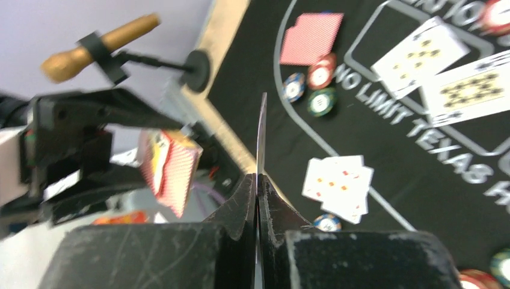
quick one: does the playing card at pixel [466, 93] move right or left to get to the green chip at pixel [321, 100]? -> left
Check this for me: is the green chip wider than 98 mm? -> no
